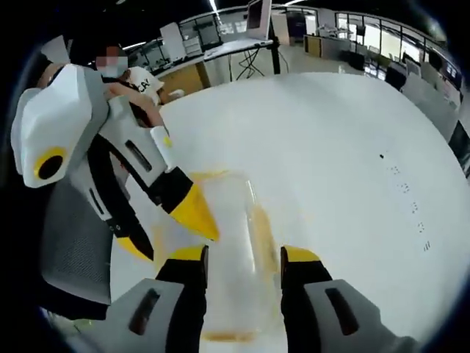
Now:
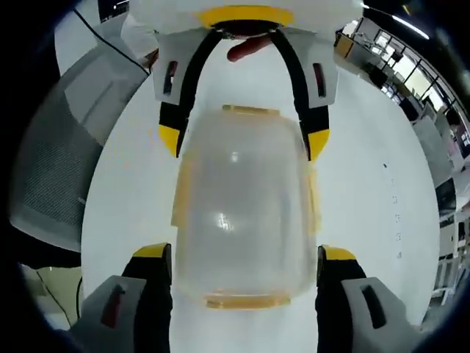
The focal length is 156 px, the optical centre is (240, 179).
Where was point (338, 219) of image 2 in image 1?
[332, 244]
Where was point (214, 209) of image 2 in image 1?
hidden
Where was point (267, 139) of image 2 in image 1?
[241, 187]
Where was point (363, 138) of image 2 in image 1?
[348, 140]
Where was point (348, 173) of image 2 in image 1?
[336, 189]
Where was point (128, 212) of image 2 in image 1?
[141, 272]
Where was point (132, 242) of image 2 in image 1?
hidden
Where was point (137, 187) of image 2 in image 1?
hidden
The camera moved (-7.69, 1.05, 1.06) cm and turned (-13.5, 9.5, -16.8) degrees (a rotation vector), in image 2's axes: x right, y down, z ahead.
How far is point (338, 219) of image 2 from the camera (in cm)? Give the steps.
In image 1: (332, 244)
Lens distortion: too large to triangulate
Depth ≈ 19.1 cm
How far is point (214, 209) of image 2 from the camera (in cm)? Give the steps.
In image 1: hidden, so can't triangulate
Depth ≈ 18.9 cm
